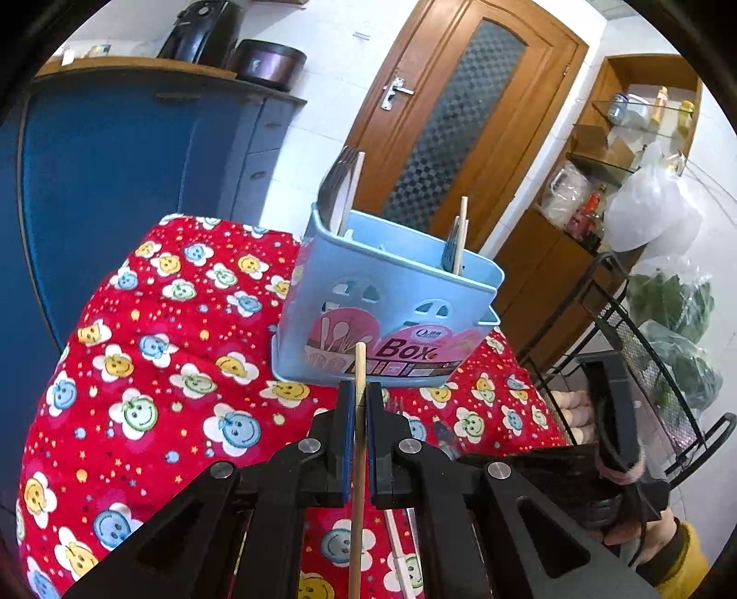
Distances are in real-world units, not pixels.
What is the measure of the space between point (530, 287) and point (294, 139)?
1258 millimetres

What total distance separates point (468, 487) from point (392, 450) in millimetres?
26

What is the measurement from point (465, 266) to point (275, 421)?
22.1 cm

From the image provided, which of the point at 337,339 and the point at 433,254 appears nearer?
the point at 337,339

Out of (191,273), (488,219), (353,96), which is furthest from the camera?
(488,219)

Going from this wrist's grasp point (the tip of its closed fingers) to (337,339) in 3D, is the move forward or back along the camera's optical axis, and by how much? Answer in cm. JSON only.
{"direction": "forward", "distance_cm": 7.7}

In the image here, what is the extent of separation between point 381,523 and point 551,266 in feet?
3.509

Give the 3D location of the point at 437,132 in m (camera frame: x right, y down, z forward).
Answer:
(0.348, -0.858, 1.097)

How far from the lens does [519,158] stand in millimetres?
1110

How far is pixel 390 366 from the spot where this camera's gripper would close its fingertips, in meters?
0.115

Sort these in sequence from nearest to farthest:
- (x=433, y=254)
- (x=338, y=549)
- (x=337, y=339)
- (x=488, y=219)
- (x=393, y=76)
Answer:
(x=338, y=549) < (x=337, y=339) < (x=433, y=254) < (x=393, y=76) < (x=488, y=219)

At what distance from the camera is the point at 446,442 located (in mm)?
240

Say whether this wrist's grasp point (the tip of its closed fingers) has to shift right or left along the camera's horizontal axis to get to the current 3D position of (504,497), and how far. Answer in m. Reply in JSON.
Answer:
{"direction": "right", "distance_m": 0.036}

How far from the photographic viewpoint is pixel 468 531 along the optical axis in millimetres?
47

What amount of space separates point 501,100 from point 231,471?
5.101ft

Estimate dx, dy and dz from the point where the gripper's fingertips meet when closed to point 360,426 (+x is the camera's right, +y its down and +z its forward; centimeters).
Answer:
(-0.1, 1.1, -1.8)

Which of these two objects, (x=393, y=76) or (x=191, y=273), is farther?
(x=393, y=76)

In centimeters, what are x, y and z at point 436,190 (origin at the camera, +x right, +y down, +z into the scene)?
(36.3, -61.9, 127.9)

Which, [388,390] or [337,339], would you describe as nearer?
[337,339]

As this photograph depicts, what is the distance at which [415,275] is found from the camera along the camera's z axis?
180 millimetres

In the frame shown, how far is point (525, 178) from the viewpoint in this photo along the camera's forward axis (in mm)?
1169

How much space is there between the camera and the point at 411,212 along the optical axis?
1.356m

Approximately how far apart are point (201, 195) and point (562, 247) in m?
1.255

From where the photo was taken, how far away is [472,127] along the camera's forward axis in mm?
1063

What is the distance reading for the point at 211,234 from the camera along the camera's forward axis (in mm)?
343

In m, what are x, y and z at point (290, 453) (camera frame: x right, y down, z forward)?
(-0.022, 0.042, 0.079)

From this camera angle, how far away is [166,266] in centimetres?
26.7
